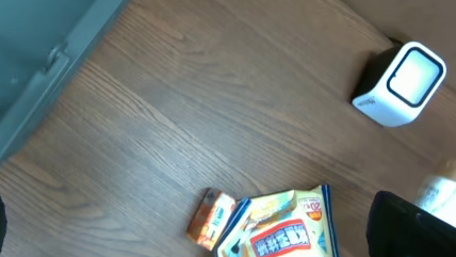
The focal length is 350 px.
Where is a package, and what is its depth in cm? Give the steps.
Pixel: (215, 209)
Edges: (198, 245), (224, 193)
Span in the image = √((224 − 198)² + (245 − 193)²) = 58 px
Physical span ≈ 7.7 cm
Depth = focal length × physical span / span in the image = 350 × 7.7 / 58 = 46.5 cm
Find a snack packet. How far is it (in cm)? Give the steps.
Pixel: (277, 242)
Edges: (224, 232), (334, 232)
Span in the image = 334 − 224 = 110 px
Physical span ≈ 16.4 cm
Depth = focal length × physical span / span in the image = 350 × 16.4 / 110 = 52.2 cm
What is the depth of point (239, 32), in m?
0.583
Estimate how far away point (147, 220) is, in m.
0.491
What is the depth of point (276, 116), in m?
0.570
